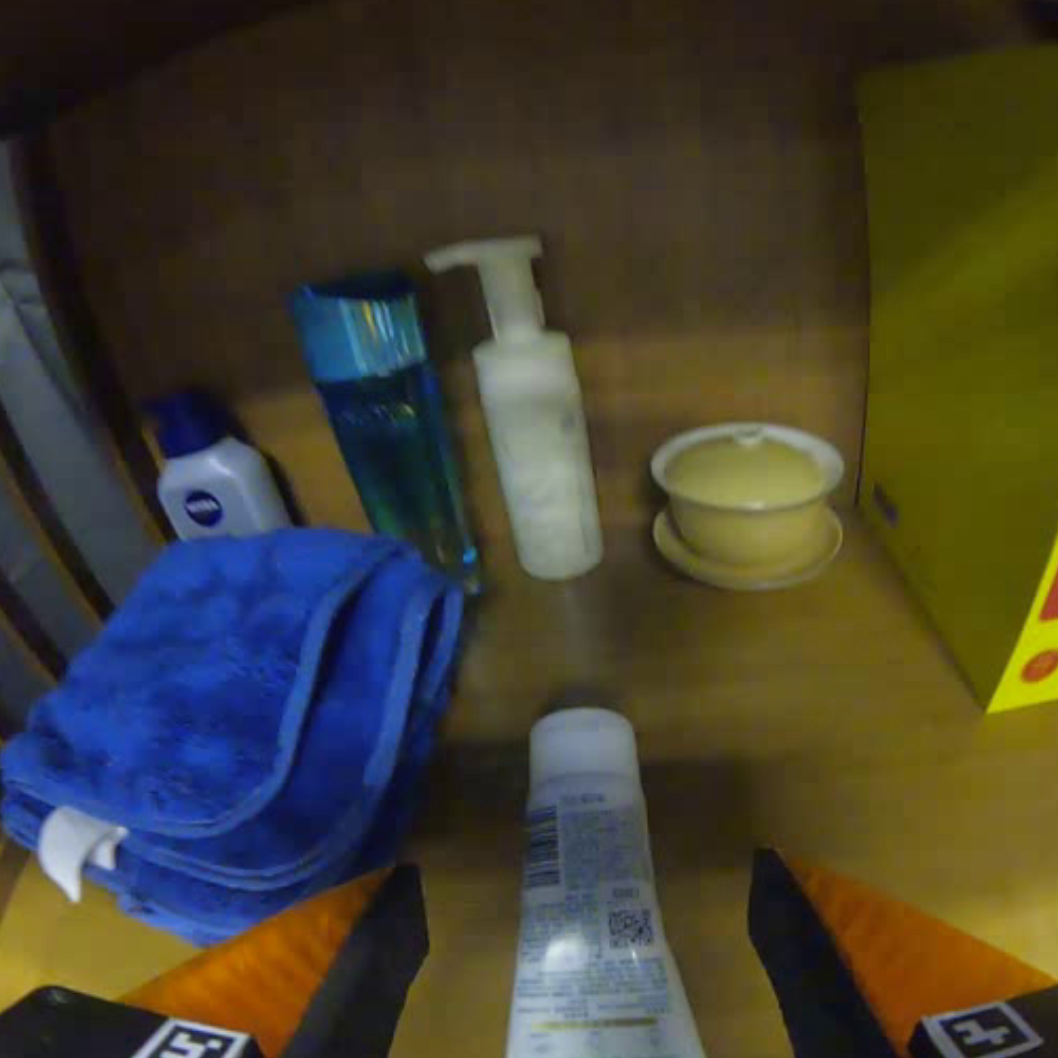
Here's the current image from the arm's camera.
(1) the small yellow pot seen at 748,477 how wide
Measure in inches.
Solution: Looks like 2.6 in.
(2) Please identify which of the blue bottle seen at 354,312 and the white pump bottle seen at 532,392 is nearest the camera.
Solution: The blue bottle, I think.
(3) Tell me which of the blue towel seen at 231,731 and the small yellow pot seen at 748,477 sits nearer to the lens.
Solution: Closer: the blue towel
